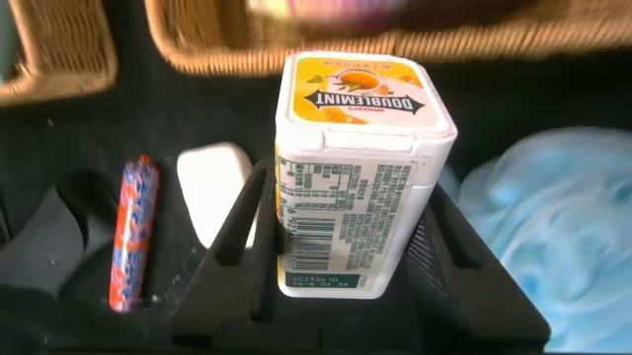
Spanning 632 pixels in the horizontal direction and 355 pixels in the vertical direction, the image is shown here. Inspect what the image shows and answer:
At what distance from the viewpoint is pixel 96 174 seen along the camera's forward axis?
0.310 metres

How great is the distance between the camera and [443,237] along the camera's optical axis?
103 millimetres

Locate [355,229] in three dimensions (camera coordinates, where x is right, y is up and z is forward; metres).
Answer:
(0.014, -0.016, 0.107)

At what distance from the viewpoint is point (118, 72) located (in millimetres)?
270

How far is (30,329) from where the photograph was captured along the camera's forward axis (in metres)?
0.399

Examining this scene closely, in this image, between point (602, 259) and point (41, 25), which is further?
point (41, 25)

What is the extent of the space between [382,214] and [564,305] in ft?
0.294

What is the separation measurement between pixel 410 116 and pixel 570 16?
15.9 cm

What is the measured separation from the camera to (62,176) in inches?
12.91

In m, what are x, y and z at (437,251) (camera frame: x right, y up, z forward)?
(0.036, -0.020, 0.092)

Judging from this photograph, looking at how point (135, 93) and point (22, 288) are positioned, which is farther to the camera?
point (22, 288)

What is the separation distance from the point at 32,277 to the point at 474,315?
0.433 m

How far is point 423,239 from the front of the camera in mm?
105

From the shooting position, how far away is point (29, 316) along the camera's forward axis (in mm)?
394

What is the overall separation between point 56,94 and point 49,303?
0.272 m

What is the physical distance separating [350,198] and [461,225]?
0.038 metres

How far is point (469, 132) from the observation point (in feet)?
0.699

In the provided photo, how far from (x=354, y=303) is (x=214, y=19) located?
246mm

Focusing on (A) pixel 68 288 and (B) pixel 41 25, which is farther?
(A) pixel 68 288

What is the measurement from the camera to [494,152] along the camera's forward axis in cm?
21.3

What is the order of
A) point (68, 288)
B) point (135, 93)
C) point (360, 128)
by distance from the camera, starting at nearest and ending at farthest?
1. point (360, 128)
2. point (135, 93)
3. point (68, 288)

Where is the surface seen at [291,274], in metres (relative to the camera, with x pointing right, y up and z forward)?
(-0.009, -0.037, 0.126)

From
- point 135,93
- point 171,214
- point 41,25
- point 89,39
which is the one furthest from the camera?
point 171,214
